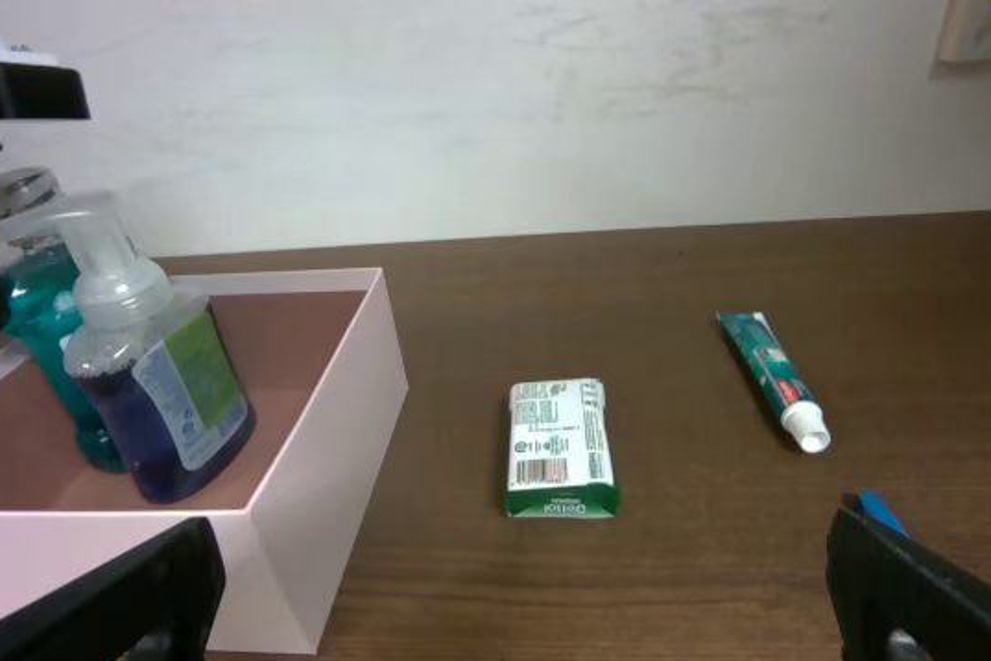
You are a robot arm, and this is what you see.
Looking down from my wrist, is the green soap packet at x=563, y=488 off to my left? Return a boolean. False
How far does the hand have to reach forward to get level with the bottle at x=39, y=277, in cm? 21.8
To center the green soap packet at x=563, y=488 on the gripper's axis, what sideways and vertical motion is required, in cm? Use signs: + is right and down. [2.6, 11.9]
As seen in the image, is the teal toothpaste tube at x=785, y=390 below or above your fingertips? Above
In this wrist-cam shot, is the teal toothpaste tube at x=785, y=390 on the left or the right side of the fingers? right
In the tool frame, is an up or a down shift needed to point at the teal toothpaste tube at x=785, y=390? down
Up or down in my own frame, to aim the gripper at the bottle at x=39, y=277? down
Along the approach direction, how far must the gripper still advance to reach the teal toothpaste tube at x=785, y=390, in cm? 23.0
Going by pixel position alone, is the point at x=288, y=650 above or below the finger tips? Below
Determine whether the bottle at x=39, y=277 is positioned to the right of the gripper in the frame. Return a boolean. False
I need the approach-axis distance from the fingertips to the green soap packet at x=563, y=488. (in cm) 16.1
